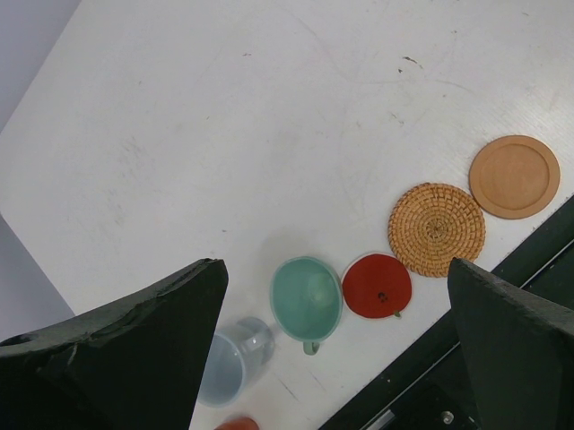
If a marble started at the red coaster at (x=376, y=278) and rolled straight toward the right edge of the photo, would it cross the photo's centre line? no
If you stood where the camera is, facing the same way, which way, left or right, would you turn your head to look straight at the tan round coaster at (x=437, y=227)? right
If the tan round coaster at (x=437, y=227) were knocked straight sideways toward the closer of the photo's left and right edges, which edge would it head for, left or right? right
